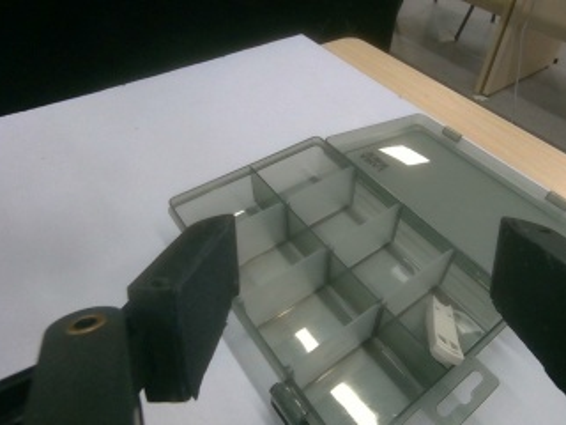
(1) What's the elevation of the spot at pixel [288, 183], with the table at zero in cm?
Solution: 2.3cm.
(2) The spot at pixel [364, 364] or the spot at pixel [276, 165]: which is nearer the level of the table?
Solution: The spot at pixel [364, 364].
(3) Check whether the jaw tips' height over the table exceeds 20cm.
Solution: No.
